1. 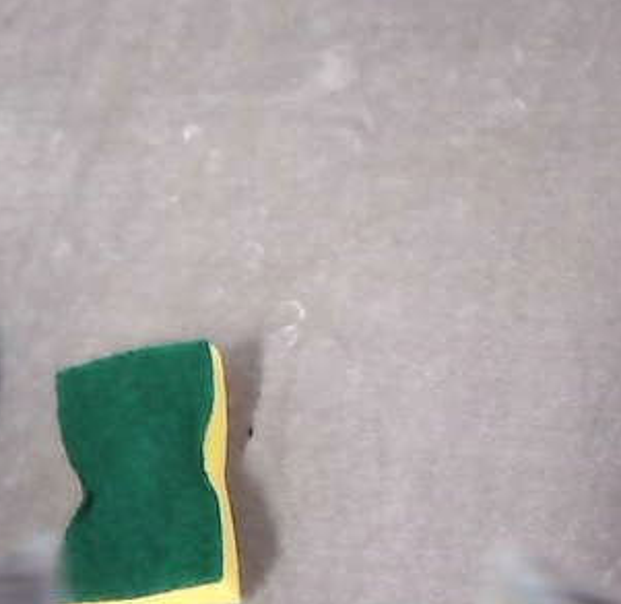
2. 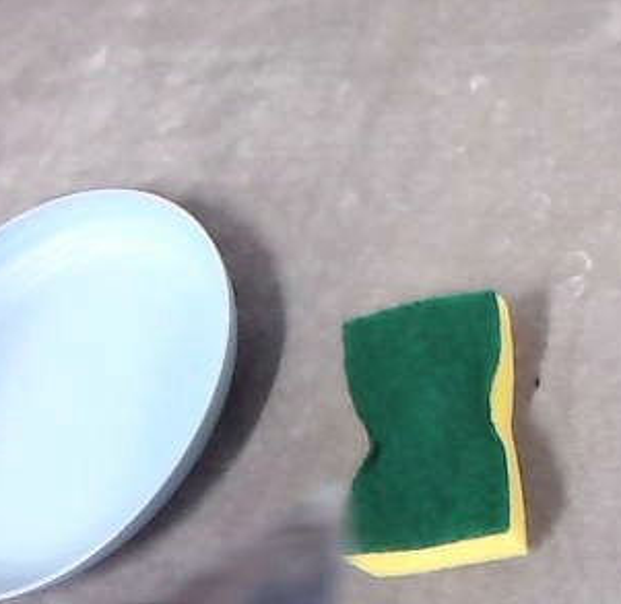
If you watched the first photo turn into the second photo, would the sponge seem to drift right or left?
right

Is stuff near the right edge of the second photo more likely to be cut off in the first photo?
no

